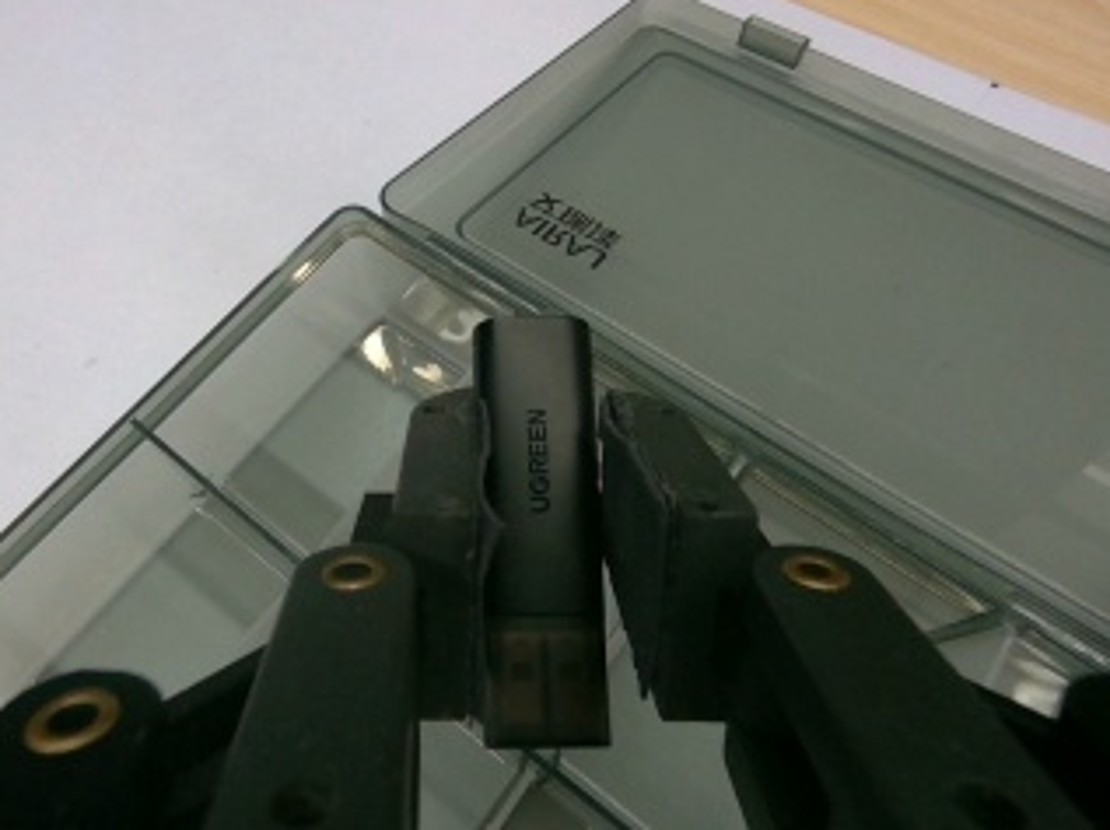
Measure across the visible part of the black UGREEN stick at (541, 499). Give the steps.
True span ≈ 5.0 cm
Opposite edges: (540, 316), (544, 743)
Span in the image = √((544 − 540)² + (743 − 316)²) = 427 px
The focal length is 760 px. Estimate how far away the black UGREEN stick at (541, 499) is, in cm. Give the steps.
Distance = focal length × true span ÷ span in the image = 760 × 5.0 ÷ 427 = 8.9 cm
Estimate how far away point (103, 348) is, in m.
0.200
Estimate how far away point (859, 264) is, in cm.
19.6
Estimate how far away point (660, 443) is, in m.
0.088
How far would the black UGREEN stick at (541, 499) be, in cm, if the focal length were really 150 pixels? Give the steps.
Distance = focal length × true span ÷ span in the image = 150 × 5.0 ÷ 427 = 1.8 cm
